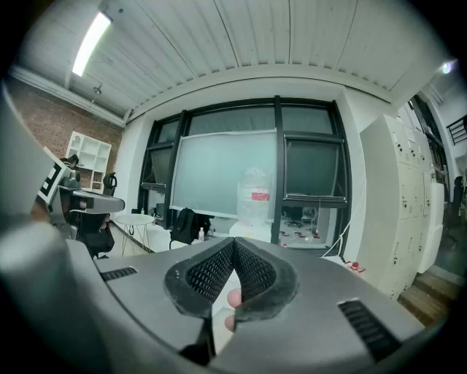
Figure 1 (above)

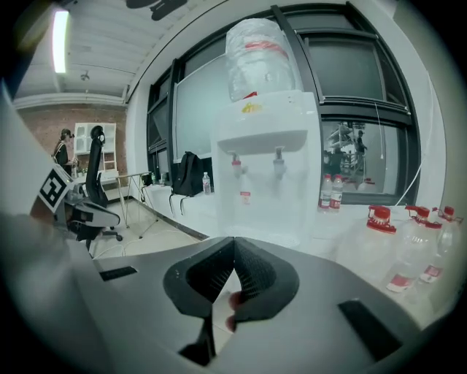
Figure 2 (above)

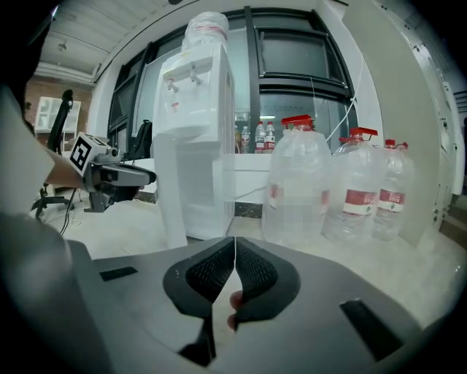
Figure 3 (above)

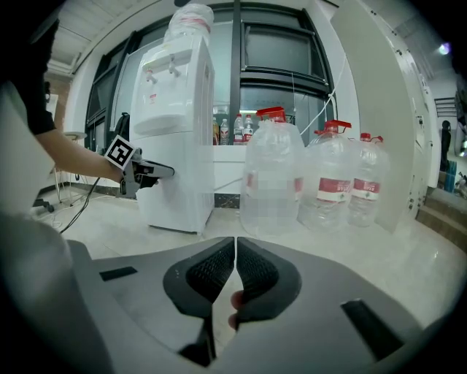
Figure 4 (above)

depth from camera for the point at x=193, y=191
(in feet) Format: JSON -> {"value_ft": 1.2}
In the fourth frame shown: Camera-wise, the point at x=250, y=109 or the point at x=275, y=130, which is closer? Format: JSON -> {"value": "point at x=275, y=130"}
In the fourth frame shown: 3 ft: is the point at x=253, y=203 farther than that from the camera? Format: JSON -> {"value": false}
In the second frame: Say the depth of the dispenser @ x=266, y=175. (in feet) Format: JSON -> {"value_ft": 1.0}
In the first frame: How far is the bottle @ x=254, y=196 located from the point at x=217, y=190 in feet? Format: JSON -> {"value_ft": 2.8}
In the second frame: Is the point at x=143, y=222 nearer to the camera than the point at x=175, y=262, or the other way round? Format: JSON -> {"value": "point at x=175, y=262"}
